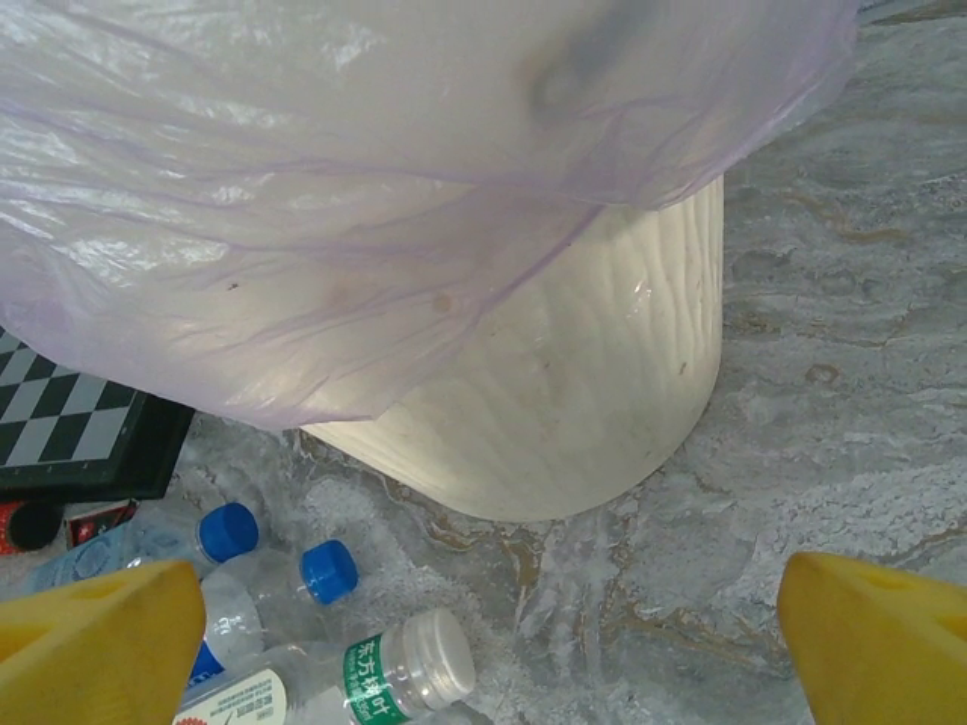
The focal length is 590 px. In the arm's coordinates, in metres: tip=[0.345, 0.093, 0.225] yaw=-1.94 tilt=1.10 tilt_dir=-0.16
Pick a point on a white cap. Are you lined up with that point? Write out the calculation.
White cap: at (441, 668)
Spot straight below the gripper: (682, 704)
Gap right in the image: about -0.092 m
Gap up in the image: about 0.016 m
Image right, in the arm's axes = (cos(yaw), sin(yaw)) = (cos(-1.94), sin(-1.94)) = (-0.361, -0.933)
Image up, in the arm's axes = (-sin(yaw), cos(yaw)) = (0.933, -0.361)
Move = gap right * image right + gap up * image up = -0.092 * (-0.361, -0.933) + 0.016 * (0.933, -0.361) = (0.048, 0.080) m
Target = tip + move = (0.345, 0.093) + (0.048, 0.080) = (0.393, 0.173) m
Distance to move = sqrt(0.048^2 + 0.080^2) = 0.093 m
Lined up (within 0.02 m)? 0.093 >= 0.02, so no
